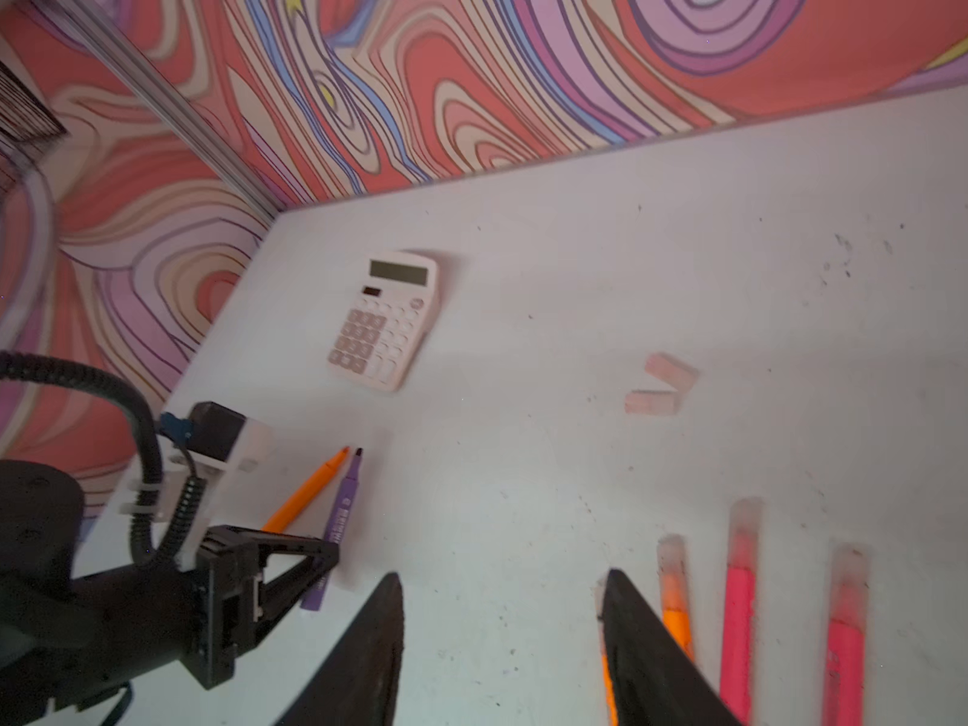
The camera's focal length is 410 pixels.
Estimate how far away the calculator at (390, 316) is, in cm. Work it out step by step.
Actual span: about 14.7 cm
Opposite edges: (361, 383), (417, 255)
Span in pixels = sqrt((417 - 361)^2 + (383 - 255)^2) = 140 px
Distance = focal length * actual span / span in pixels = 410 * 14.7 / 140 = 43.0 cm
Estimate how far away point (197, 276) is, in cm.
69.2
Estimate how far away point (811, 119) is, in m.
0.39
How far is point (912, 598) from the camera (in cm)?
21.8
